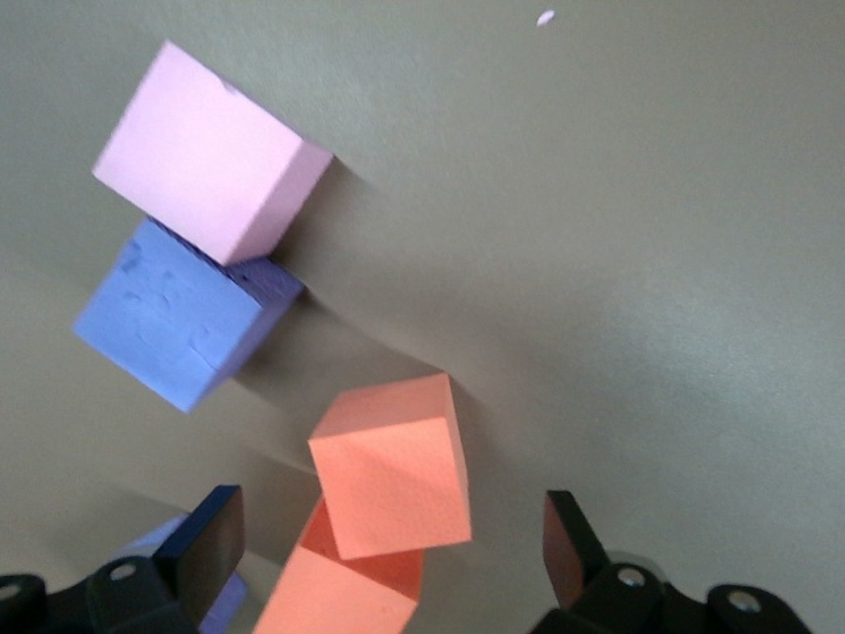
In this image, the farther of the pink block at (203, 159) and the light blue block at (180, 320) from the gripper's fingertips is the pink block.
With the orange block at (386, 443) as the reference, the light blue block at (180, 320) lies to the left in the picture.
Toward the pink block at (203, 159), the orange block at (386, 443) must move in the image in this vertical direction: up.
